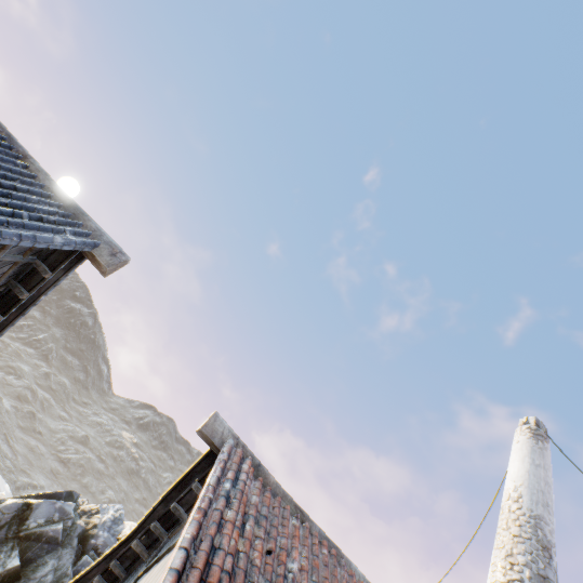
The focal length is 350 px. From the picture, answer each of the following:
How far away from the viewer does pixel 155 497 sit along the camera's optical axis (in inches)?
2955

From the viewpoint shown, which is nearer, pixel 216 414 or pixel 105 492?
pixel 216 414

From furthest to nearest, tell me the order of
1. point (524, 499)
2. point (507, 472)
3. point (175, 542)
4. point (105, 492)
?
point (105, 492)
point (507, 472)
point (524, 499)
point (175, 542)

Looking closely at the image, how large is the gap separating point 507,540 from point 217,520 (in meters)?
6.85

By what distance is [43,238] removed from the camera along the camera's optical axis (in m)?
3.70

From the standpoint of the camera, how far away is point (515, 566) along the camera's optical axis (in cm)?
698

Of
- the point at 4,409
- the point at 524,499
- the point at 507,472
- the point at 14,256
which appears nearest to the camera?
the point at 14,256

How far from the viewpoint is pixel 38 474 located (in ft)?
134

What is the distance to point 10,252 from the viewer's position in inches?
163

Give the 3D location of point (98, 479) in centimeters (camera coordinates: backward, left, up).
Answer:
(-5577, 3181, -3074)

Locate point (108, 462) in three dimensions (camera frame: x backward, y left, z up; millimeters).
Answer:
(-64581, 34977, -32307)

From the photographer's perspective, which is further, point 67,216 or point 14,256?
point 67,216

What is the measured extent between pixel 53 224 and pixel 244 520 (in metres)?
4.35

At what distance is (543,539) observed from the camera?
7347 mm

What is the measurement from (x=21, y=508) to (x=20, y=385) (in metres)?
57.2

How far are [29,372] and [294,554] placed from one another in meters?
76.0

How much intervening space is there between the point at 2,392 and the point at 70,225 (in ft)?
198

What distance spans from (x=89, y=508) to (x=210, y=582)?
10679mm

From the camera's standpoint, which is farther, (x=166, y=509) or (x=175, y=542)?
(x=166, y=509)

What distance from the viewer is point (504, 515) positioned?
794cm

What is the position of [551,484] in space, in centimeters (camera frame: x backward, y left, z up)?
(-840, -588, -438)

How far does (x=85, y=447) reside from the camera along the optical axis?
60143mm

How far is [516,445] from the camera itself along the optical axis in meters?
9.28
